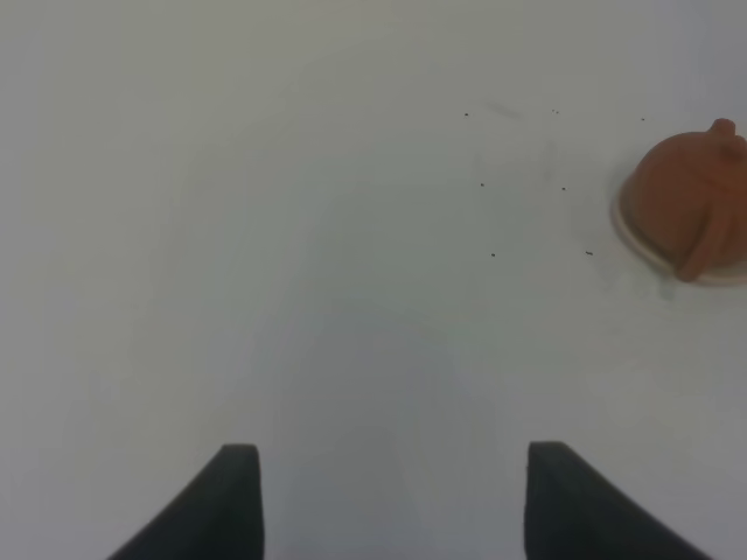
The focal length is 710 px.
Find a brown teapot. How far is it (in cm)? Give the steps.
Pixel: (693, 198)
Edges: (679, 134), (679, 278)
Span in the image = 278 - 134 = 144 px
Real span: about 8.4 cm
Depth = focal length * real span / span in the image = 710 * 8.4 / 144 = 41.4 cm
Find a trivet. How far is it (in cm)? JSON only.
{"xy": [636, 239], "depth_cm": 42.0}
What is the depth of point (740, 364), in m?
0.375
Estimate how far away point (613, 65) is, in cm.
50.6
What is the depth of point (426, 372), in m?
0.373
